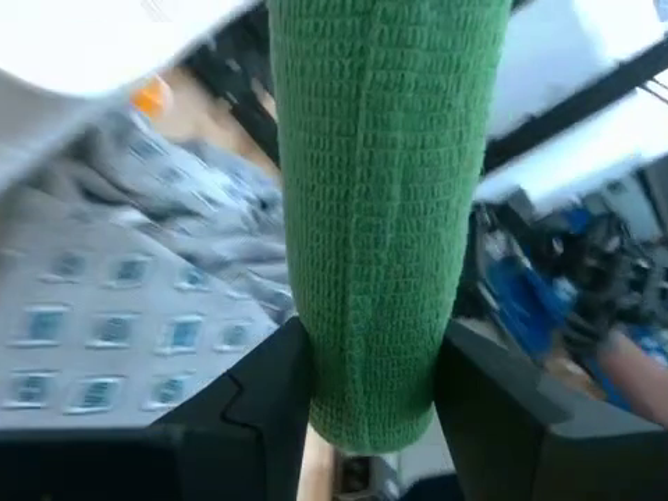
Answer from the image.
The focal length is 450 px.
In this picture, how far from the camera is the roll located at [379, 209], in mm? 74 mm
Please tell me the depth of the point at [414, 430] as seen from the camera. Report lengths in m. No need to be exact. 0.10 m
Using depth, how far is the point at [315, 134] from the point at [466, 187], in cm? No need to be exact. 3 cm
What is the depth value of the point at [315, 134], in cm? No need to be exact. 7 cm
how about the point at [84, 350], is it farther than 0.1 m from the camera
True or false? True
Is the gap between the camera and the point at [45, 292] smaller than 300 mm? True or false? True
